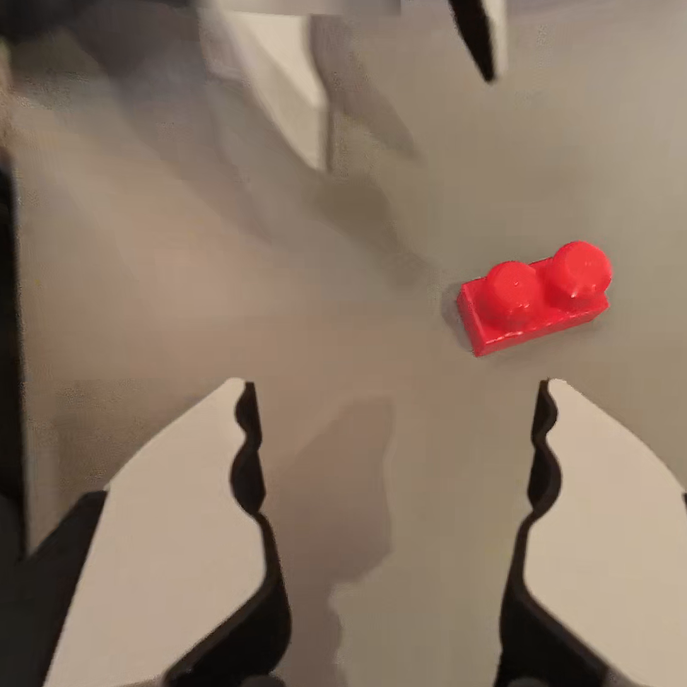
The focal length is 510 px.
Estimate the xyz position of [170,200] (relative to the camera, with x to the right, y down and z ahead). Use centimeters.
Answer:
(-8.2, -6.7, 27.7)

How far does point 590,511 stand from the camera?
0.252 ft

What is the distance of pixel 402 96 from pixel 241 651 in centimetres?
28.6

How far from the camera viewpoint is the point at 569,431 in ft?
0.323

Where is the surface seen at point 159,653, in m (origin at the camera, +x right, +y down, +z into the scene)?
(-0.023, 0.039, 0.061)

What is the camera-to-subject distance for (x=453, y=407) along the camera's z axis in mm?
236

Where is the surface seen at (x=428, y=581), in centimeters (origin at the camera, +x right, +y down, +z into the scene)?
(3.9, 10.8, 21.1)

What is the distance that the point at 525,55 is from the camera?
0.295m

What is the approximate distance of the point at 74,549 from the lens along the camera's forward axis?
7.8 centimetres

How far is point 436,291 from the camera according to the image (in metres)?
0.255

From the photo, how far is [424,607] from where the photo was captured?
20.8 centimetres

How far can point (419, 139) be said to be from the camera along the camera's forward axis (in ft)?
0.925

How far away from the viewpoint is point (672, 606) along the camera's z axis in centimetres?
6.0
